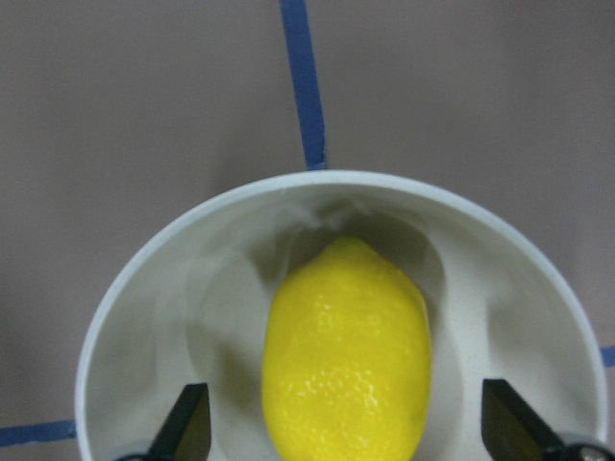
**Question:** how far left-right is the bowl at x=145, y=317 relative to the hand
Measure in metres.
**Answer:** 0.064 metres to the left

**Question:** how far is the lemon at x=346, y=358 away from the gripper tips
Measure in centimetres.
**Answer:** About 3.1 centimetres

